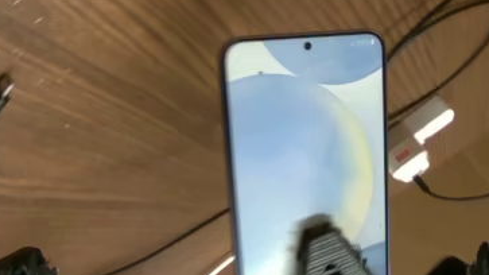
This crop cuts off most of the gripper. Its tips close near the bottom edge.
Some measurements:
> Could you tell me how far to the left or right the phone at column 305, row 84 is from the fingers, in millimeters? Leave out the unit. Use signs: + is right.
17
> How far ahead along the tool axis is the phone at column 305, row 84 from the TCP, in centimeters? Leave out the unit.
9.8
